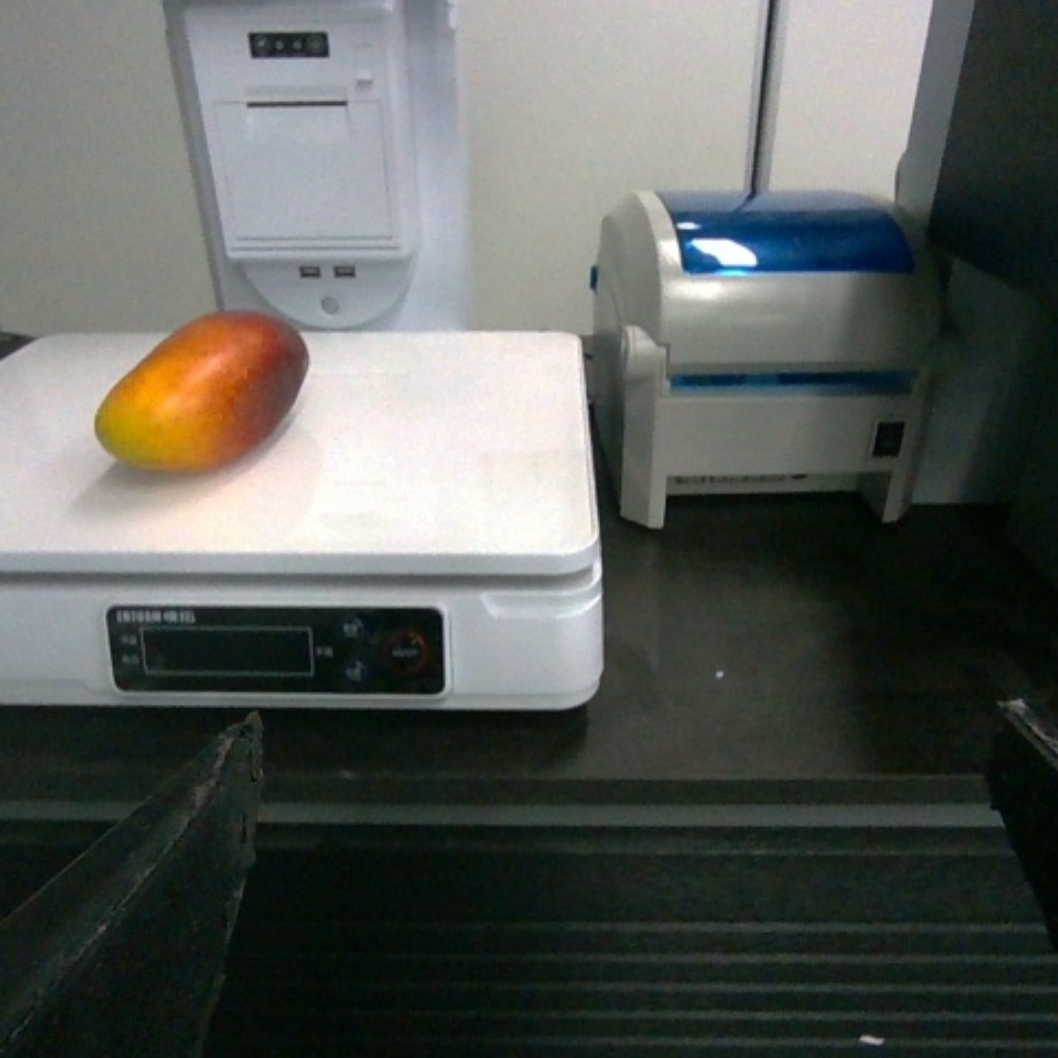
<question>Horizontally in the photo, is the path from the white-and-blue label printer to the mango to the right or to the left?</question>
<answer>left</answer>
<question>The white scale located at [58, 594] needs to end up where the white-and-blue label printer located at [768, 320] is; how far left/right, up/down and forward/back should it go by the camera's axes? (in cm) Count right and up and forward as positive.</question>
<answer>30.8, 13.7, 12.3</answer>
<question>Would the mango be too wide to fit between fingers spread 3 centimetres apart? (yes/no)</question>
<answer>Yes</answer>
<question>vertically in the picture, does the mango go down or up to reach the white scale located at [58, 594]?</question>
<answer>down</answer>
